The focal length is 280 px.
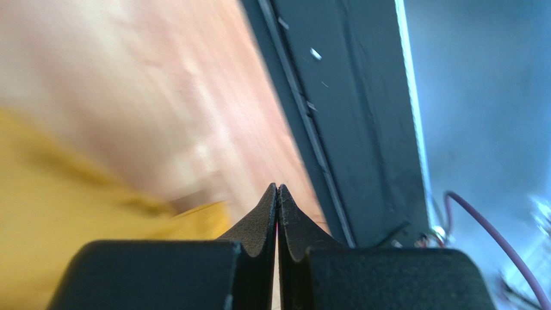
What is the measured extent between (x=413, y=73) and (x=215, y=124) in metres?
0.211

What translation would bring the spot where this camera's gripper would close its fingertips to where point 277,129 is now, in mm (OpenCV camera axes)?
(-1, -43, 88)

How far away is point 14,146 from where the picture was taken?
0.504 feet

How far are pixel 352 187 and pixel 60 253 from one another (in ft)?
0.824

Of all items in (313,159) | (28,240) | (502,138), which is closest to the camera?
(28,240)

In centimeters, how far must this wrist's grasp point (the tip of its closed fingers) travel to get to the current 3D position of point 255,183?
9.4

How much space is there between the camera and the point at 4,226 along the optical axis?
159 mm

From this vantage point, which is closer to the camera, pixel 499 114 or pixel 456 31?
pixel 456 31

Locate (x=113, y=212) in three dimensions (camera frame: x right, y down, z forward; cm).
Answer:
(-11.1, 3.7, 18.6)

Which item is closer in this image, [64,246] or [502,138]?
[64,246]

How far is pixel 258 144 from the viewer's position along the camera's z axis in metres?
0.233

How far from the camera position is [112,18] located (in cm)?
16.3

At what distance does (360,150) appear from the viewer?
28.6 centimetres

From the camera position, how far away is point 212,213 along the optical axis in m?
0.224

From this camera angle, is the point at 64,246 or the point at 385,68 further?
the point at 385,68

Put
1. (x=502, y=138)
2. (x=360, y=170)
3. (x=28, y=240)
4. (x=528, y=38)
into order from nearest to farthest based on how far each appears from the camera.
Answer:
(x=28, y=240) < (x=360, y=170) < (x=528, y=38) < (x=502, y=138)

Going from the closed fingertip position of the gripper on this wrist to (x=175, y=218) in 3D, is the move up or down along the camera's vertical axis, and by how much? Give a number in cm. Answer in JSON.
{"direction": "down", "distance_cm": 2.7}

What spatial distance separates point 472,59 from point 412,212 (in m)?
0.199

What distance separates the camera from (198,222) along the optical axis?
218mm

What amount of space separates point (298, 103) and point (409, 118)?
0.463 ft

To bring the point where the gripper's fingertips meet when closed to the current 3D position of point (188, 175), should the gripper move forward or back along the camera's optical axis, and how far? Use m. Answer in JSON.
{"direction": "forward", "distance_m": 0.062}

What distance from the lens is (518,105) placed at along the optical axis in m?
0.412

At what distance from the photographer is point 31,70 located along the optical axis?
0.152 meters

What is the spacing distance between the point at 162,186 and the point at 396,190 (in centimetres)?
26.0

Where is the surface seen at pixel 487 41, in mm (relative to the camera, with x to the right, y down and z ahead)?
(251, -141, 333)

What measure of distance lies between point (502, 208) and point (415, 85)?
0.363 metres

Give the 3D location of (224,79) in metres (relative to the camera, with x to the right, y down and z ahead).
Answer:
(-0.040, -0.057, 0.204)
